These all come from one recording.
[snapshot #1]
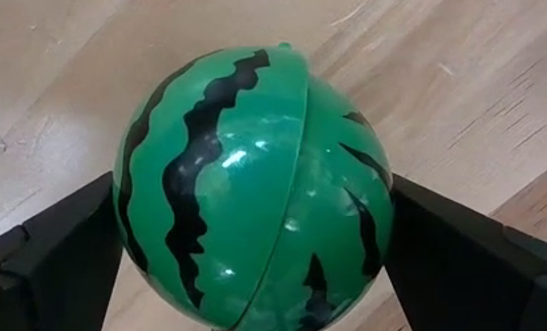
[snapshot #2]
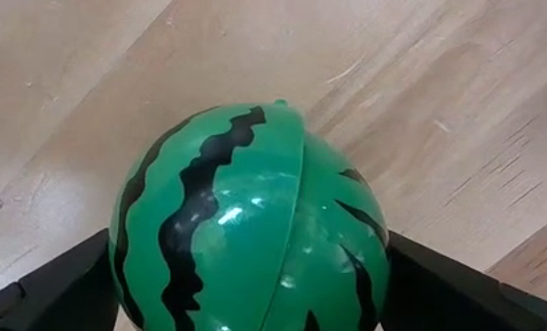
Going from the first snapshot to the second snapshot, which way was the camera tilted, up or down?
up
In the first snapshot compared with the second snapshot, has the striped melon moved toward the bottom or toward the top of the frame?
toward the top
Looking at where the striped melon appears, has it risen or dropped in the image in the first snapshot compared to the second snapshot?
risen
